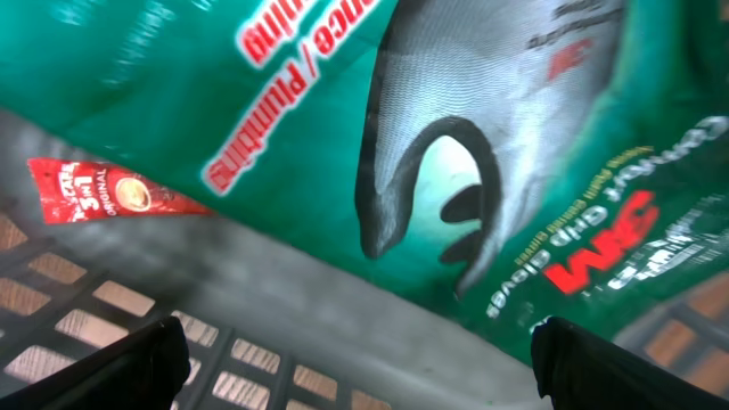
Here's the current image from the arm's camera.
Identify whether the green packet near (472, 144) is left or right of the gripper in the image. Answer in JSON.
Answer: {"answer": "right"}
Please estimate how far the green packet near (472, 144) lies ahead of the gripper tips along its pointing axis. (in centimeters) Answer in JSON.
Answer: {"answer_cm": 2.9}
